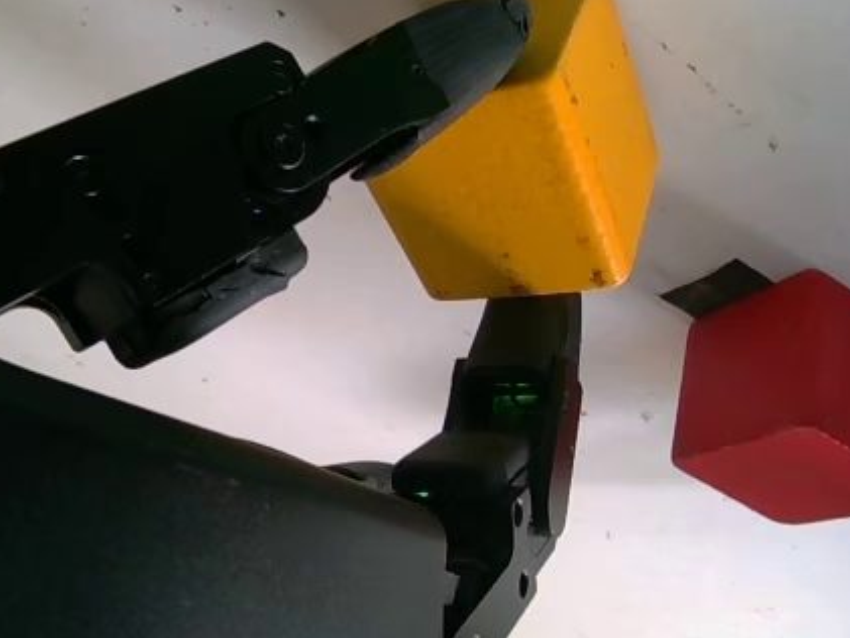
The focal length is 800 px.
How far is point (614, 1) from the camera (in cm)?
16.4
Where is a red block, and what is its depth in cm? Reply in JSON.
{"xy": [804, 406], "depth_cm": 19.1}
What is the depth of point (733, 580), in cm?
41.0
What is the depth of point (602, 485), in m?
0.37
